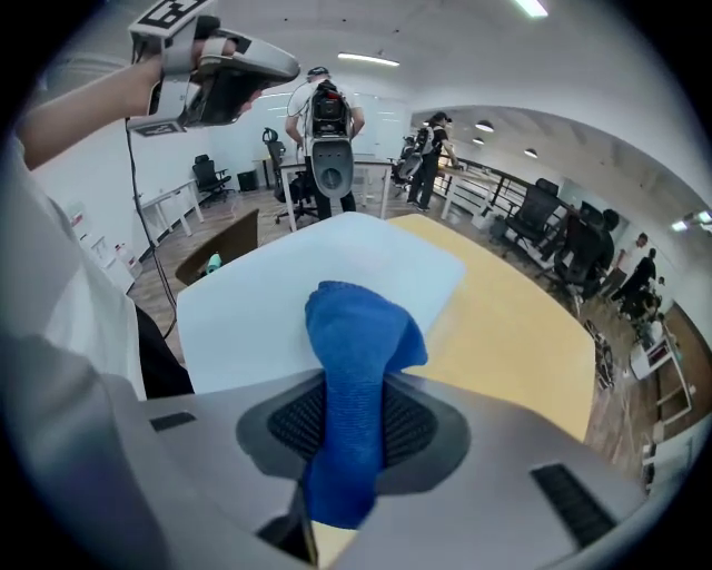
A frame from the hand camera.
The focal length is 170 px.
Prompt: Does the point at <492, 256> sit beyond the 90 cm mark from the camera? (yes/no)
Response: No

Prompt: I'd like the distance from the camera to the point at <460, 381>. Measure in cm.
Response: 17.2

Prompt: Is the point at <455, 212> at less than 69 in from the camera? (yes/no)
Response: No

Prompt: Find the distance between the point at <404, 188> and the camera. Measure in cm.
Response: 381.7

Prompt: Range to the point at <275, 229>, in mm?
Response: 1976

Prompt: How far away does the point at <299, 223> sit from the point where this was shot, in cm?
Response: 212.0

